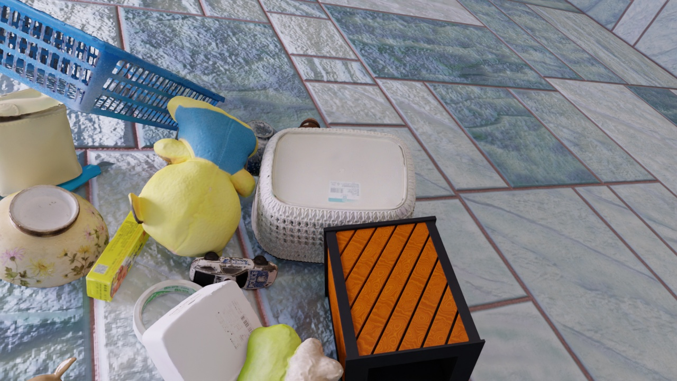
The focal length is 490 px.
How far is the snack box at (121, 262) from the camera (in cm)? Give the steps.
Endpoints: (137, 223), (93, 297)
Actual span ≈ 11.1 cm
Apparent span = √((137 - 93)² + (297 - 223)²) = 86 px
Distance = focal length × actual span / apparent span = 490 × 11.1 / 86 = 63.2 cm
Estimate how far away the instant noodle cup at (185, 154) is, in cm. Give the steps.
Endpoints: (156, 142), (254, 187)
Actual span ≈ 16.4 cm
Apparent span = √((254 - 156)² + (187 - 142)²) = 108 px
Distance = focal length × actual span / apparent span = 490 × 16.4 / 108 = 74.4 cm
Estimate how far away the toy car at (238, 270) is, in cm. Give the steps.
Endpoints: (189, 267), (277, 273)
Actual span ≈ 11.4 cm
Apparent span = √((277 - 189)² + (273 - 267)²) = 88 px
Distance = focal length × actual span / apparent span = 490 × 11.4 / 88 = 63.5 cm
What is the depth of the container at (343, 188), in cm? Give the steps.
Endpoints: (253, 200), (415, 199)
Actual span ≈ 23.4 cm
Apparent span = √((415 - 253)² + (200 - 199)²) = 162 px
Distance = focal length × actual span / apparent span = 490 × 23.4 / 162 = 70.8 cm
